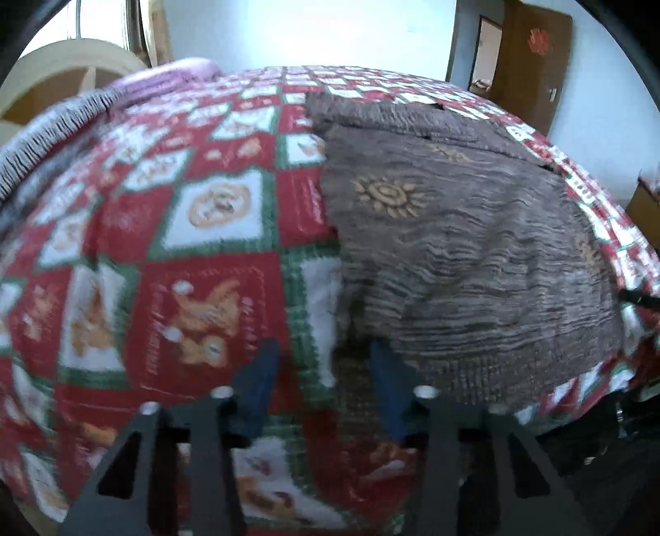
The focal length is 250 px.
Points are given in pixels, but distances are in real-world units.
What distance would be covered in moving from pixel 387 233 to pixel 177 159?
0.789 feet

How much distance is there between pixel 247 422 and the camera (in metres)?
0.066

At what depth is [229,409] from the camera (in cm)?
7.1

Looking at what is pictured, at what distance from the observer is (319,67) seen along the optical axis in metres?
0.870

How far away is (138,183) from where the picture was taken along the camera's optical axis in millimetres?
198

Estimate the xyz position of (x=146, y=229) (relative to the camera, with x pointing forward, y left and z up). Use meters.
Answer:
(0.156, 0.135, 0.039)

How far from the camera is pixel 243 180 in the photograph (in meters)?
0.191

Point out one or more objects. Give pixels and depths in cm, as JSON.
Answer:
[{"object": "red patchwork quilt", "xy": [198, 264], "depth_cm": 14.2}, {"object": "brown sweater", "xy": [466, 256], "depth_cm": 14.8}]

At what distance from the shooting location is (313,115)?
0.958 feet

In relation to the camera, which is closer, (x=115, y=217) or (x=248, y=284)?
(x=248, y=284)

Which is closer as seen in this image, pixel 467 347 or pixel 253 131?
pixel 467 347

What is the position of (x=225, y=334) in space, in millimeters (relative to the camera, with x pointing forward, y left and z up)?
(123, 51, -29)

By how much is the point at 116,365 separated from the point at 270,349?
9.2 cm

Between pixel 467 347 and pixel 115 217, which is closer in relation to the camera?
pixel 467 347

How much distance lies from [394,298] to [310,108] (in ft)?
1.096

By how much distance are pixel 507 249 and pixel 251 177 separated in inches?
8.52

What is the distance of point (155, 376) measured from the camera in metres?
0.103

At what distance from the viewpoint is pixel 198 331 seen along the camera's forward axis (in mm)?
121
